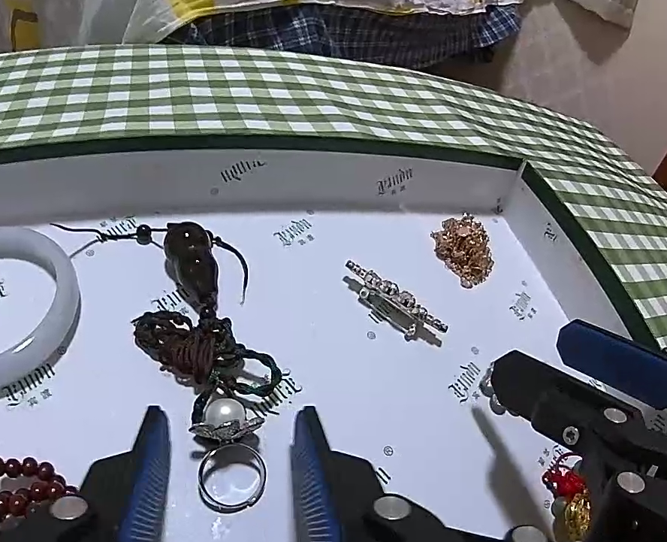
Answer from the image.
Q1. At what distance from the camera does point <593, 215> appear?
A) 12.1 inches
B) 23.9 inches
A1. A

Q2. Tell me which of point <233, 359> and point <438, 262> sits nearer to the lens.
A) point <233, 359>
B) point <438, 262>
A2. A

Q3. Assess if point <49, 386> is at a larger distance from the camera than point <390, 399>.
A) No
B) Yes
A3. A

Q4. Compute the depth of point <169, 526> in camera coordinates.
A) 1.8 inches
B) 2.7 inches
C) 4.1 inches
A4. C

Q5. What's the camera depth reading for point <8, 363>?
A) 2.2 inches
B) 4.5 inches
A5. B

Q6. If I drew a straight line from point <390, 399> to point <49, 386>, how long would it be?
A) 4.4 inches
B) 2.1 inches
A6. A

